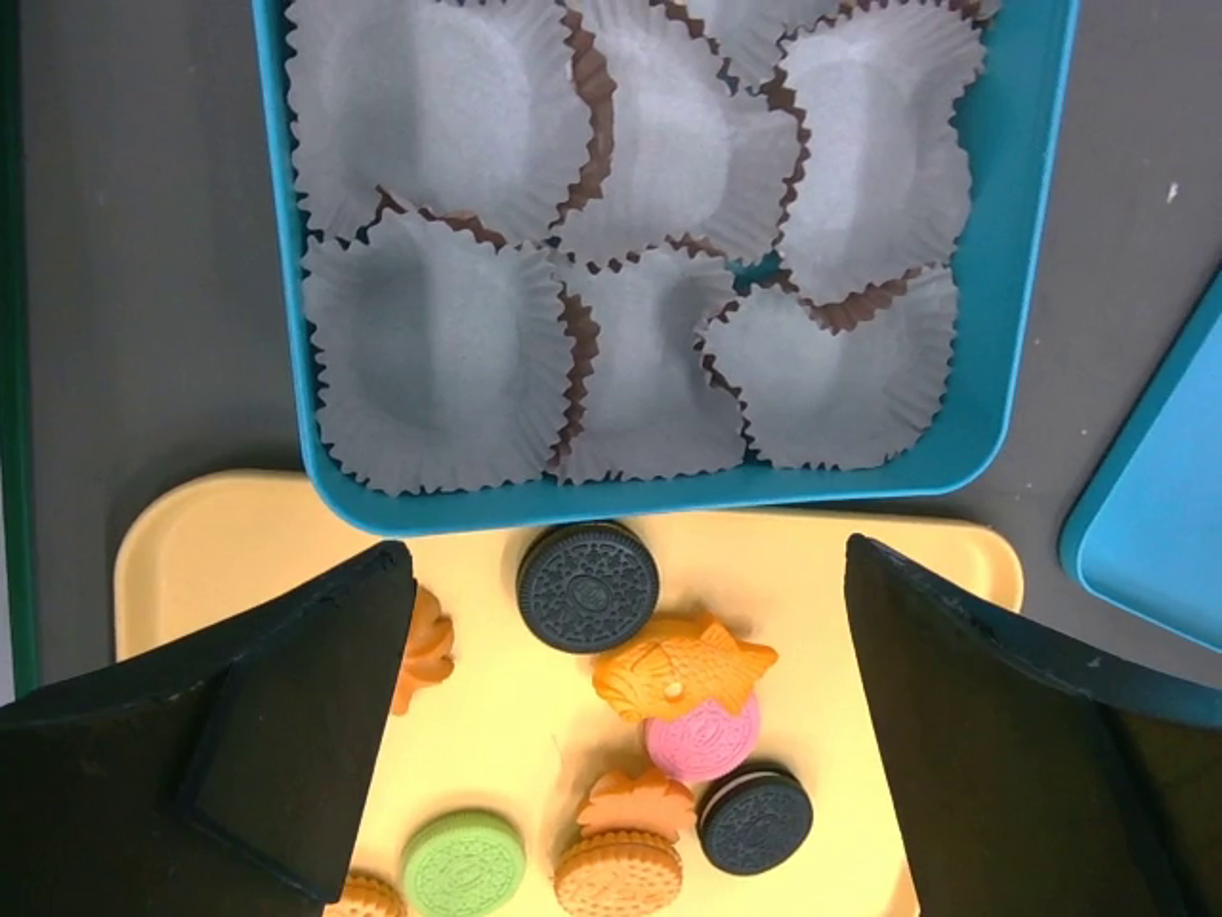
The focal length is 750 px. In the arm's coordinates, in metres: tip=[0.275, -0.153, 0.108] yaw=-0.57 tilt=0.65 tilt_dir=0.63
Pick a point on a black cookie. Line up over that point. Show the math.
Black cookie: pixel (587, 577)
Spot straight below the gripper: (568, 471)
Offset right in the image ≈ 0.008 m
Offset up in the image ≈ -0.041 m
Image right, in the arm's axes = (cos(yaw), sin(yaw)) = (cos(-0.57), sin(-0.57)) = (0.842, -0.540)
Image up, in the arm's axes = (-sin(yaw), cos(yaw)) = (0.540, 0.842)
Move = offset right × image right + offset up × image up = 0.008 × (0.842, -0.540) + (-0.041) × (0.540, 0.842) = (-0.015, -0.039) m
New position = tip + move = (0.275, -0.153) + (-0.015, -0.039) = (0.260, -0.192) m
Length of the move = √((-0.015)² + (-0.039)²) = 0.042 m
Lined up to begin with (within 0.02 m)? 0.042 ≥ 0.02, so no
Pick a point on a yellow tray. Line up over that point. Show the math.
Yellow tray: pixel (516, 736)
Spot straight below the gripper: (568, 471)
Offset right in the image ≈ -0.015 m
Offset up in the image ≈ -0.106 m
Image right, in the arm's axes = (cos(yaw), sin(yaw)) = (cos(-0.57), sin(-0.57)) = (0.842, -0.540)
Image up, in the arm's axes = (-sin(yaw), cos(yaw)) = (0.540, 0.842)
Move = offset right × image right + offset up × image up = -0.015 × (0.842, -0.540) + (-0.106) × (0.540, 0.842) = (-0.070, -0.081) m
New position = tip + move = (0.275, -0.153) + (-0.070, -0.081) = (0.205, -0.234) m
Length of the move = √((-0.070)² + (-0.081)²) = 0.107 m
Lined up to begin with (within 0.02 m)? 0.107 ≥ 0.02, so no
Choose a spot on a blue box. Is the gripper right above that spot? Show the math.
Blue box: pixel (1012, 109)
Spot straight below the gripper: (568, 471)
Offset right in the image ≈ 0.121 m
Offset up in the image ≈ 0.095 m
Image right, in the arm's axes = (cos(yaw), sin(yaw)) = (cos(-0.57), sin(-0.57)) = (0.842, -0.540)
Image up, in the arm's axes = (-sin(yaw), cos(yaw)) = (0.540, 0.842)
Move = offset right × image right + offset up × image up = 0.121 × (0.842, -0.540) + 0.095 × (0.540, 0.842) = (0.153, 0.015) m
New position = tip + move = (0.275, -0.153) + (0.153, 0.015) = (0.428, -0.138) m
Length of the move = √(0.153² + 0.015²) = 0.154 m
Lined up (within 0.02 m)? 0.154 ≥ 0.02, so no
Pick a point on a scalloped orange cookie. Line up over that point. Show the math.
Scalloped orange cookie: pixel (652, 803)
Spot straight below the gripper: (568, 471)
Offset right in the image ≈ 0.029 m
Offset up in the image ≈ -0.131 m
Image right, in the arm's axes = (cos(yaw), sin(yaw)) = (cos(-0.57), sin(-0.57)) = (0.842, -0.540)
Image up, in the arm's axes = (-sin(yaw), cos(yaw)) = (0.540, 0.842)
Move = offset right × image right + offset up × image up = 0.029 × (0.842, -0.540) + (-0.131) × (0.540, 0.842) = (-0.046, -0.126) m
New position = tip + move = (0.275, -0.153) + (-0.046, -0.126) = (0.229, -0.279) m
Length of the move = √((-0.046)² + (-0.126)²) = 0.134 m
Lined up to begin with (within 0.02 m)? 0.134 ≥ 0.02, so no
